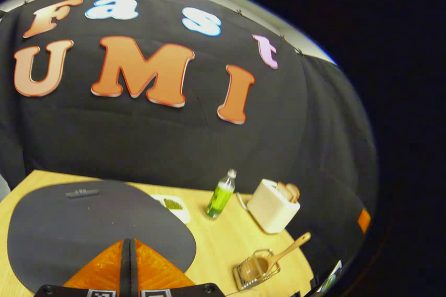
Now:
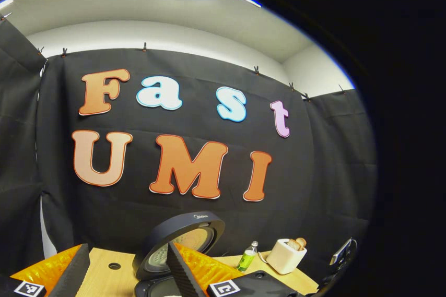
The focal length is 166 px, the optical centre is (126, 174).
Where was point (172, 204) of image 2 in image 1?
[121, 110]
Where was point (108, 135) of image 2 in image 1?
[48, 46]
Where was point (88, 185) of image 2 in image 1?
[27, 97]
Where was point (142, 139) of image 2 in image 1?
[86, 44]
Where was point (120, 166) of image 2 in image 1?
[59, 70]
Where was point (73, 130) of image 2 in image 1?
[16, 51]
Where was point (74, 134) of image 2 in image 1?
[16, 54]
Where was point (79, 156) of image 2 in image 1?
[19, 72]
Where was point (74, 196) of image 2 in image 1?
[19, 114]
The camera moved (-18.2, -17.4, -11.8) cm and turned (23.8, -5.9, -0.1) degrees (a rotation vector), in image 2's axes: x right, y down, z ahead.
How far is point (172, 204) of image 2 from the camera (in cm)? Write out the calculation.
Same point in image 1: (121, 110)
Lens distortion: too large to triangulate
Depth by eye: about 78.6 cm
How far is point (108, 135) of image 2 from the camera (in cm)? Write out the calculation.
Same point in image 1: (48, 46)
Lens distortion: too large to triangulate
Depth by eye: about 80.1 cm
